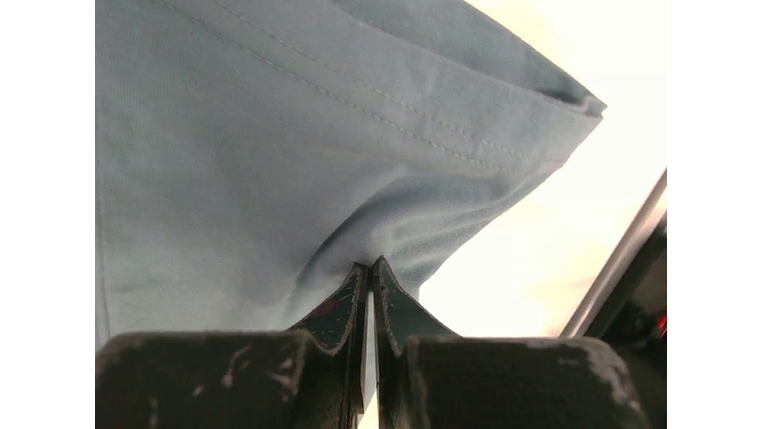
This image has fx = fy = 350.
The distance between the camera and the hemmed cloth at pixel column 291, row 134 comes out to 12 cm.
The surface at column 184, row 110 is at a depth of 12 cm.
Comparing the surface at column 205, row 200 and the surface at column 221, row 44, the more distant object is the surface at column 205, row 200.
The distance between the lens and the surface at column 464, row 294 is 18 cm.
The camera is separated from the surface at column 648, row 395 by 20 cm.
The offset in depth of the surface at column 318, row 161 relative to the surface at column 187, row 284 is -2 cm.
